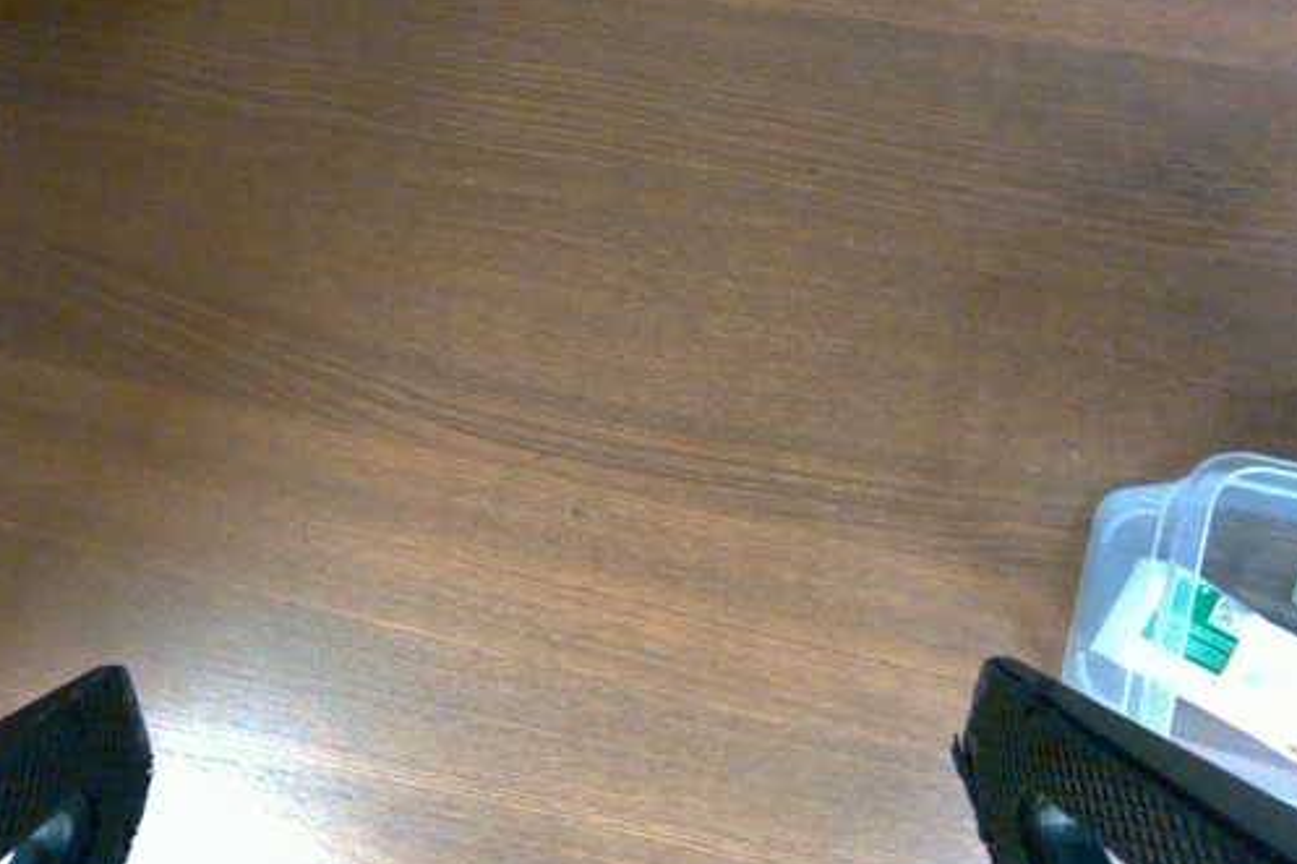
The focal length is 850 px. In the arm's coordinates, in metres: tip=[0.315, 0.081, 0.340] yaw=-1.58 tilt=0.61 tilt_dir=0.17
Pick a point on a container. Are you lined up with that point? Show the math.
Container: pixel (1178, 520)
Where the gripper would land if lowered vertically: (647, 570)
Error right in the image ≈ 0.215 m
Error up in the image ≈ 0.026 m
Image right, in the arm's axes = (cos(yaw), sin(yaw)) = (cos(-1.58), sin(-1.58)) = (-0.009, -1.000)
Image up, in the arm's axes = (-sin(yaw), cos(yaw)) = (1.000, -0.009)
Move = error right × image right + error up × image up = 0.215 × (-0.009, -1.000) + 0.026 × (1.000, -0.009) = (0.024, -0.215) m
Target = tip + move = (0.315, 0.081) + (0.024, -0.215) = (0.339, -0.134) m
Distance to move = √(0.024² + (-0.215)²) = 0.216 m
Lined up (within 0.02 m)? 0.216 ≥ 0.02, so no
